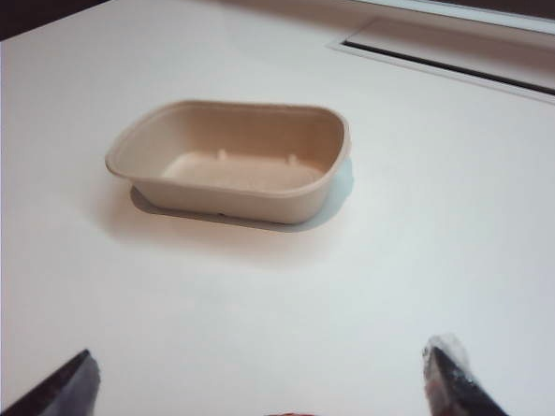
For the fingertips to be even with the shallow beige paper-pulp lunchbox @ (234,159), the arm must advance 29.3 cm.
The arm's lateral step to align the jaws with the shallow beige paper-pulp lunchbox is 6.3 cm left.
